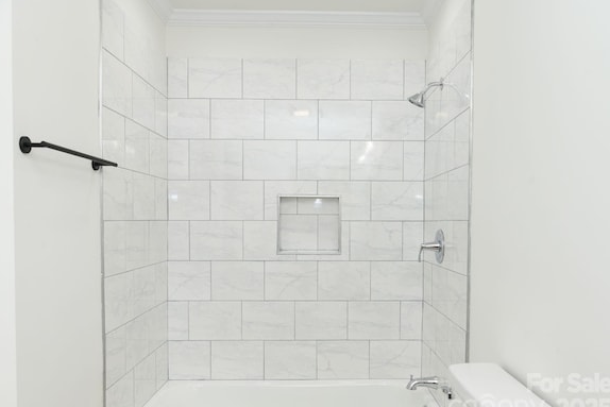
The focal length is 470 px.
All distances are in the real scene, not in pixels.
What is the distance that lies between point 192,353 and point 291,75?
183cm

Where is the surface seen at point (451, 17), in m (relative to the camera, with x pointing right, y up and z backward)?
(0.74, 0.94, -2.43)

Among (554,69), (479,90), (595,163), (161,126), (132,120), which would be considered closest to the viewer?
(595,163)

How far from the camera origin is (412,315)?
9.69 feet

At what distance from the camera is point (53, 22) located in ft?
5.28

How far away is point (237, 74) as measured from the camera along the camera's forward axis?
2.93 m

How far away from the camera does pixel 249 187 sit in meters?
2.93

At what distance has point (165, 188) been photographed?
2867mm

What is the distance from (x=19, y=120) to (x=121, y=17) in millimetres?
1015

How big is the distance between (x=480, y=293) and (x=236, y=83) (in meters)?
1.87

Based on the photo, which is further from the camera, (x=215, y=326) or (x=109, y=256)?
(x=215, y=326)

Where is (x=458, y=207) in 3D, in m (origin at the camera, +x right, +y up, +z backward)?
(0.71, -0.02, -2.21)

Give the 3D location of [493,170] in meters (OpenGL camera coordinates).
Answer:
(0.71, 0.12, -1.81)

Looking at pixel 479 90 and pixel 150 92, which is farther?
pixel 150 92

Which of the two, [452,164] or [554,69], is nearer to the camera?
[554,69]

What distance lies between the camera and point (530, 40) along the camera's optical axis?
1.51 meters

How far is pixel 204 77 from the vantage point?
2.92m

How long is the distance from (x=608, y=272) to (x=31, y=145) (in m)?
1.58

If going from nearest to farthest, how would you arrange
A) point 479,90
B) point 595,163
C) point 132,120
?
point 595,163 < point 479,90 < point 132,120

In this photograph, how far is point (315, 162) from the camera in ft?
9.63

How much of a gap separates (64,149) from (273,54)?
1.70 metres

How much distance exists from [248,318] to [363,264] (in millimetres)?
794

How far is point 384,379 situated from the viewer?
2952 millimetres
